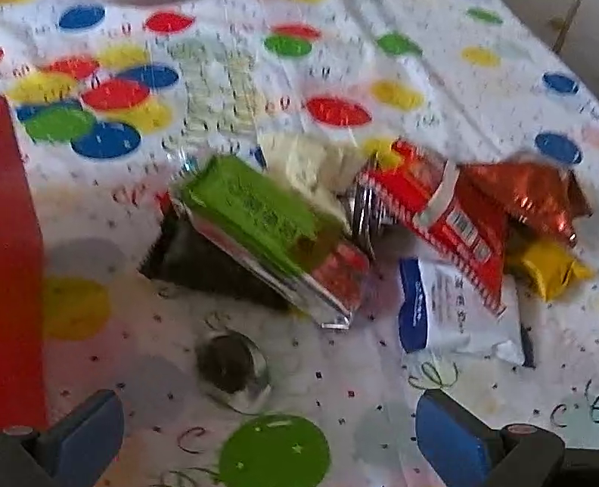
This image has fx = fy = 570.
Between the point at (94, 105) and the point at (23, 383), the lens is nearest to the point at (23, 383).
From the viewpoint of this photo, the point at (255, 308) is 30 cm away.
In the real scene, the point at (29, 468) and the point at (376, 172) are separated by 24 cm, point to point.
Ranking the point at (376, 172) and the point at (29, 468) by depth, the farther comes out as the point at (376, 172).
